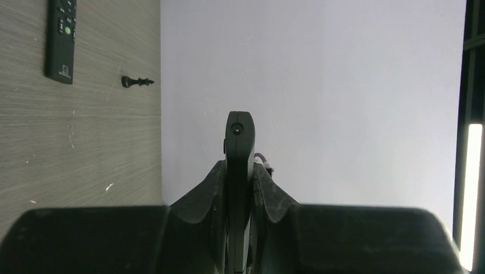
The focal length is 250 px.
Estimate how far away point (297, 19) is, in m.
0.745
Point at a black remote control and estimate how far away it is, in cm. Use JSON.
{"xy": [61, 28], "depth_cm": 33.1}
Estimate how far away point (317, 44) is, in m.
0.750
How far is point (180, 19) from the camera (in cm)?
74.8
